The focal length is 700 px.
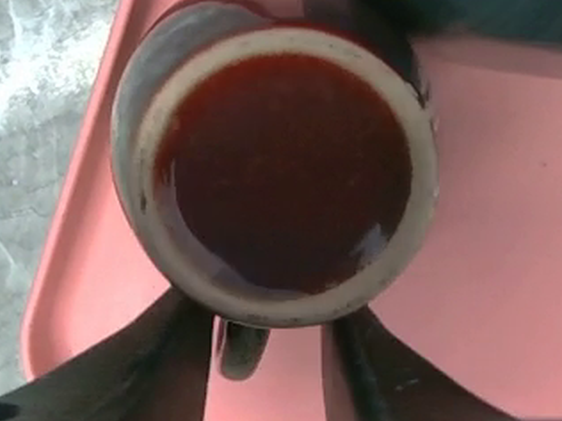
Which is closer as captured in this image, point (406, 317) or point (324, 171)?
point (324, 171)

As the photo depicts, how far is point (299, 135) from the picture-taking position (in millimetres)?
93

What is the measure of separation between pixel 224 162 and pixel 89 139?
0.086m

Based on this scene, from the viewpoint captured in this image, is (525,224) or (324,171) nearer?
(324,171)

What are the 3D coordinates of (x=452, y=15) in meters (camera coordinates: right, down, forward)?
(0.025, -0.028, 0.100)

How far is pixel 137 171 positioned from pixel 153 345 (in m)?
0.025

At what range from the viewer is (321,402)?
0.199 metres

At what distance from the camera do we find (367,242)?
9.7 cm

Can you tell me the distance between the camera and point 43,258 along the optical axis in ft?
0.577

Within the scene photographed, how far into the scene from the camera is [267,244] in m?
0.097

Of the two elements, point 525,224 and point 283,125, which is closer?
point 283,125

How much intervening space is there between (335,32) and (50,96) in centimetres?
10.7

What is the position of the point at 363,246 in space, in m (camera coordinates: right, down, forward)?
(0.012, 0.005, 0.097)

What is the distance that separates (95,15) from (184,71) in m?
0.092

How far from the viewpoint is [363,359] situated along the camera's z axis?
96 millimetres

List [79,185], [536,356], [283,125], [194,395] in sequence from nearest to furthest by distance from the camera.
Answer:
[283,125] → [194,395] → [79,185] → [536,356]

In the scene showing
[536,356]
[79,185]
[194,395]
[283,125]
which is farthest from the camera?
[536,356]

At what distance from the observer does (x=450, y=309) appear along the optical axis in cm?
19.3

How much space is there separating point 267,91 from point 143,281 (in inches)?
4.25

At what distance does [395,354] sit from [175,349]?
3.2cm

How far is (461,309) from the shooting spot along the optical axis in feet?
0.632

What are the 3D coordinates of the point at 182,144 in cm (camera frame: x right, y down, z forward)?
(-1.3, -0.9, 9.3)

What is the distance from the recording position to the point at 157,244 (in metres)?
0.097
